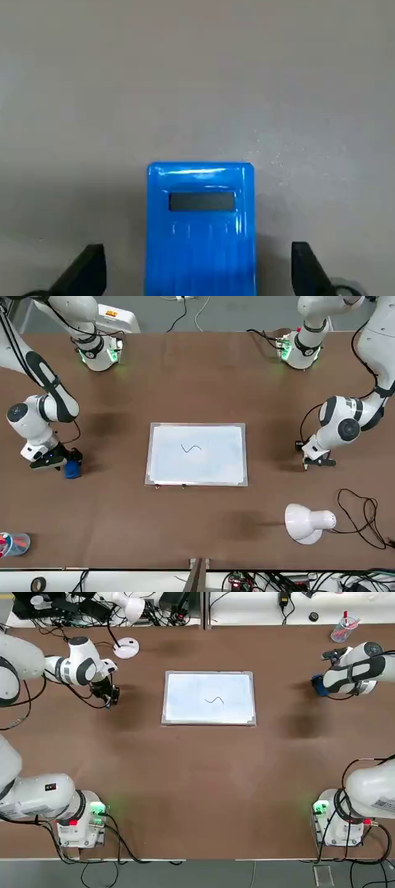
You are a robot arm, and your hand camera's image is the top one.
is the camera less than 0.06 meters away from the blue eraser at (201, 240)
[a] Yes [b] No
[b] No
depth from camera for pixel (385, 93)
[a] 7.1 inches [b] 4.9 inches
[a] 7.1 inches
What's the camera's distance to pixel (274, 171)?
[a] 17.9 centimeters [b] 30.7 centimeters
[a] 17.9 centimeters
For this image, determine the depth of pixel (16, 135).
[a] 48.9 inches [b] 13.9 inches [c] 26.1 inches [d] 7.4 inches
[d] 7.4 inches
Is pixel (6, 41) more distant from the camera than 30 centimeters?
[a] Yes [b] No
[b] No
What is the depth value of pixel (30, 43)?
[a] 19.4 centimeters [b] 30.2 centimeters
[a] 19.4 centimeters
